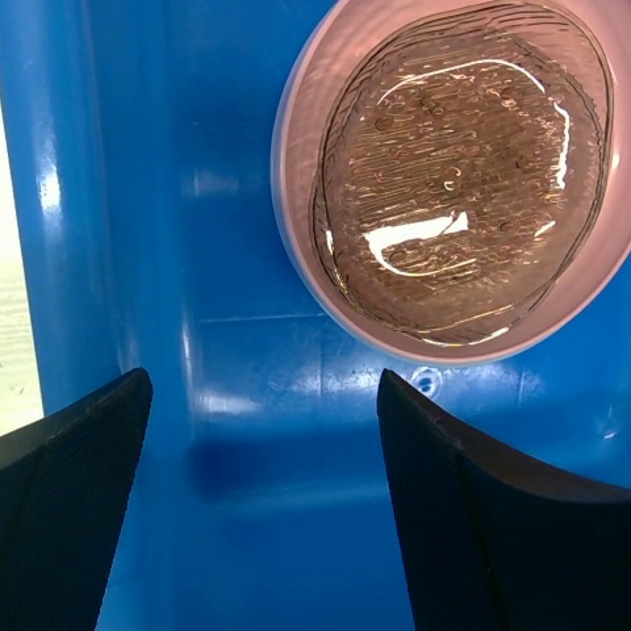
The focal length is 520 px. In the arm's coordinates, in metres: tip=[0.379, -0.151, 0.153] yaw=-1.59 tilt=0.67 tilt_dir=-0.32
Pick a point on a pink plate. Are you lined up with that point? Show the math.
Pink plate: pixel (295, 158)
Going straight down, the gripper lands at: (213, 291)
Error right in the image ≈ 0.033 m
Error up in the image ≈ 0.067 m
Image right, in the arm's axes = (cos(yaw), sin(yaw)) = (cos(-1.59), sin(-1.59)) = (-0.019, -1.000)
Image up, in the arm's axes = (-sin(yaw), cos(yaw)) = (1.000, -0.019)
Move = error right * image right + error up * image up = 0.033 * (-0.019, -1.000) + 0.067 * (1.000, -0.019) = (0.066, -0.034) m
Target = tip + move = (0.379, -0.151) + (0.066, -0.034) = (0.445, -0.185) m
Length of the move = sqrt(0.066^2 + (-0.034)^2) = 0.074 m
Lined up (within 0.02 m)? 0.074 >= 0.02, so no
